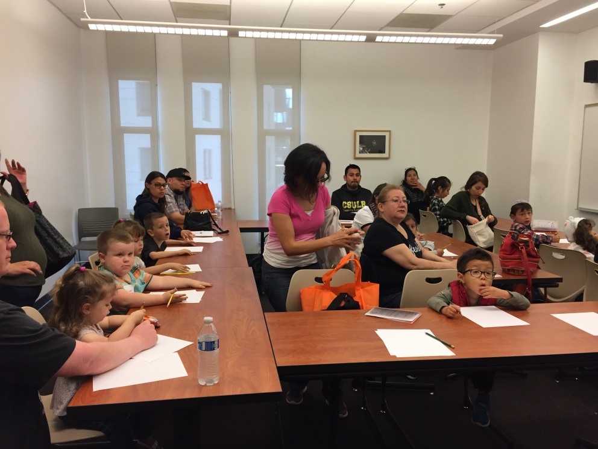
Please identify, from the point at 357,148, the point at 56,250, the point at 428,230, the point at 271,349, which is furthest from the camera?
the point at 357,148

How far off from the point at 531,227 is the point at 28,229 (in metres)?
4.80

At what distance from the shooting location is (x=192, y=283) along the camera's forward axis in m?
2.49

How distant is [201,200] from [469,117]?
4.56 meters

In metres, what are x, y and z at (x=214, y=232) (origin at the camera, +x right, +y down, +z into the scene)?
(-0.90, 0.08, 4.74)

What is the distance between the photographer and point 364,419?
2.59 m

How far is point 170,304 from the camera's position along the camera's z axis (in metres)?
2.18

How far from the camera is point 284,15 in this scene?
5.79m

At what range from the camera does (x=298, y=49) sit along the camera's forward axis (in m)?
6.66

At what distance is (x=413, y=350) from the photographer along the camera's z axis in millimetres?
1724

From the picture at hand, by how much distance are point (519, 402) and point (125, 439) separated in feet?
7.69

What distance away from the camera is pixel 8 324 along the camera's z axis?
1.11 metres

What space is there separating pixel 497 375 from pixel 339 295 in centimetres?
160

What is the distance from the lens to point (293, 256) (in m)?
2.74

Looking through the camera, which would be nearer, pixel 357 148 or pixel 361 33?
pixel 361 33

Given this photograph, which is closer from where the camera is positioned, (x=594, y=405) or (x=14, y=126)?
(x=594, y=405)

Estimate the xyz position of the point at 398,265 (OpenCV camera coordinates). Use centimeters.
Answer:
(64, 26, 289)

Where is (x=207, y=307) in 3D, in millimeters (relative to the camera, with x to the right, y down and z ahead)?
(-441, 397, 2148)

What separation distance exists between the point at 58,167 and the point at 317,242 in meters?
4.02

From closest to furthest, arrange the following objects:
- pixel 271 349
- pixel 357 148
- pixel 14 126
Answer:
pixel 271 349 < pixel 14 126 < pixel 357 148

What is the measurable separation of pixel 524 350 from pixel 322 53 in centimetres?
596

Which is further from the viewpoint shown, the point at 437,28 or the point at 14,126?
the point at 437,28

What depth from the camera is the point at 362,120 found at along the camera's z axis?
7051 mm
